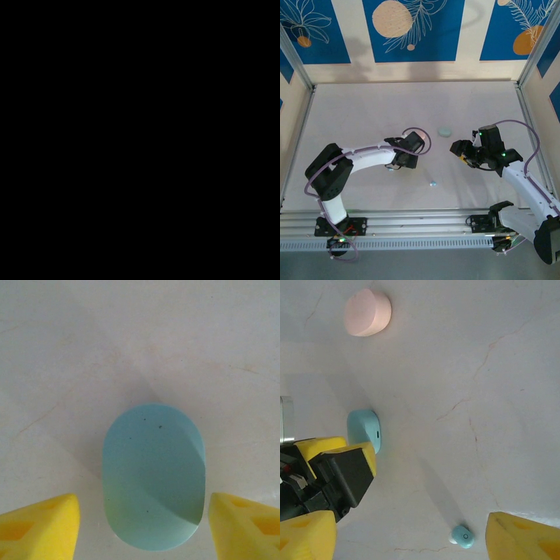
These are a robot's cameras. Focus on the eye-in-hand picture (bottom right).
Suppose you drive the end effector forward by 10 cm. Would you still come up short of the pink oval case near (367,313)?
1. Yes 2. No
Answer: 1. Yes
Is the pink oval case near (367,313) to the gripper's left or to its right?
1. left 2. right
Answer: 1. left
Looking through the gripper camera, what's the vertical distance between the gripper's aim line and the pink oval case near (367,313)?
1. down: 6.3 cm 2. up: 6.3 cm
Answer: 2. up: 6.3 cm
